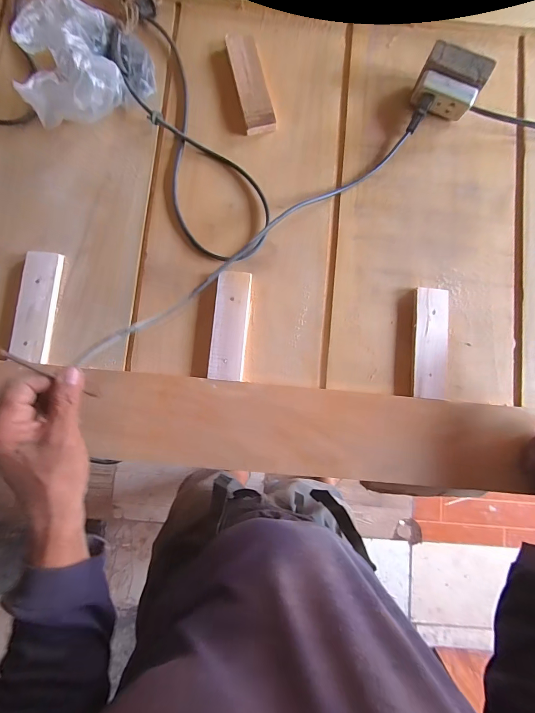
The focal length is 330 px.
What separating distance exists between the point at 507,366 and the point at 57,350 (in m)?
0.617

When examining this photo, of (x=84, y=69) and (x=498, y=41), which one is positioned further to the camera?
(x=498, y=41)

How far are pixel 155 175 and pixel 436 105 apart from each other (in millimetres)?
418

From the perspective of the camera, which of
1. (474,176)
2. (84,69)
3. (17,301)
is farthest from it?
(474,176)

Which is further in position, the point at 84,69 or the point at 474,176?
the point at 474,176

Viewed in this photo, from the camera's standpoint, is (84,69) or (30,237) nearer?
(84,69)

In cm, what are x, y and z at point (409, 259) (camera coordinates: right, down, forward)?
(20.3, -13.8, 46.5)

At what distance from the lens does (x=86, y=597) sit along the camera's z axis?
30.0cm

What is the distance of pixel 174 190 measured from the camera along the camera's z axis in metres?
0.470

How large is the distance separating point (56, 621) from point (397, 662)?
0.276 metres

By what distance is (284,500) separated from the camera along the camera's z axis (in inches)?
23.85

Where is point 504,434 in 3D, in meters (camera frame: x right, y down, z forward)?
(0.310, 0.102, 0.425)

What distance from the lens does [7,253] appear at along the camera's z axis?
44.8 cm

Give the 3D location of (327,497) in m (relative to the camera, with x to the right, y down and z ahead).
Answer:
(0.114, 0.267, 0.614)

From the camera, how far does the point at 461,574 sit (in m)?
1.285

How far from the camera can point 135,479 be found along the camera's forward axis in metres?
1.291

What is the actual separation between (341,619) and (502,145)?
635 millimetres

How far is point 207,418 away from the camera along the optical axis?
16.80 inches

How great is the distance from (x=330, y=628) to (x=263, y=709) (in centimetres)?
7.6

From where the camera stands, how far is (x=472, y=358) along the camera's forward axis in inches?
17.70

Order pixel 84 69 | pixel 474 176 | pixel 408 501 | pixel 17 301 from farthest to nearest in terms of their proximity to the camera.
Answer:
pixel 408 501 > pixel 474 176 > pixel 17 301 > pixel 84 69

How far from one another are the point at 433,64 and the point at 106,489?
149.8 cm

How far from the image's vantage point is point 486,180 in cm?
47.8
